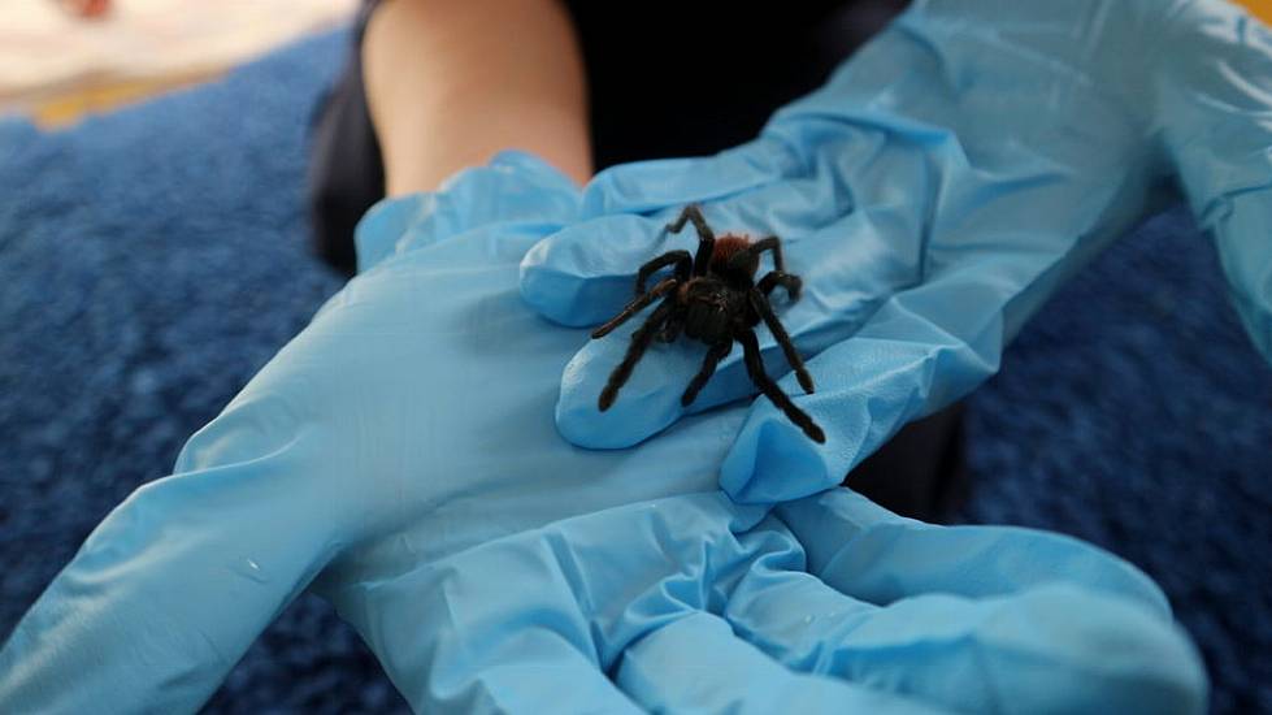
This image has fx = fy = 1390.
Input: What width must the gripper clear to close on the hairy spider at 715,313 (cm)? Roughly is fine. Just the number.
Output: 5
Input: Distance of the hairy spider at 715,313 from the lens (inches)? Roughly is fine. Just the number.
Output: 12
